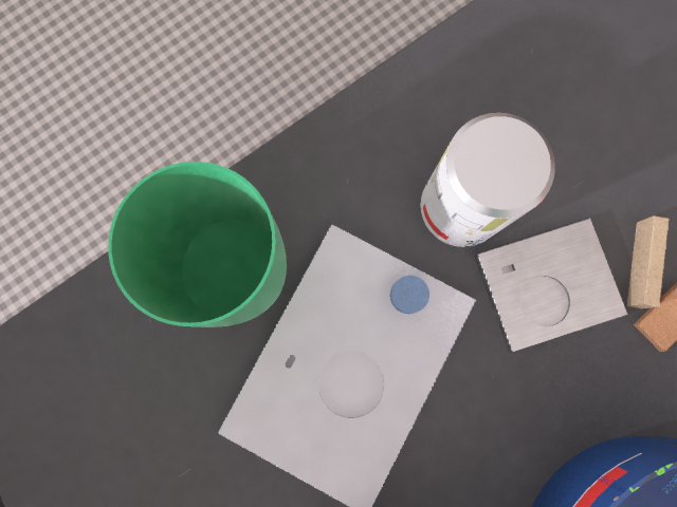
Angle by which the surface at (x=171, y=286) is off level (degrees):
86°
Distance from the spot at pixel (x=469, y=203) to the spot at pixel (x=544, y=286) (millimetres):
144 millimetres
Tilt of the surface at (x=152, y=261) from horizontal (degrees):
88°
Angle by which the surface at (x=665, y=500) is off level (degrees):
0°
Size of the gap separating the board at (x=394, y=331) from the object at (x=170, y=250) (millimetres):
9 millimetres
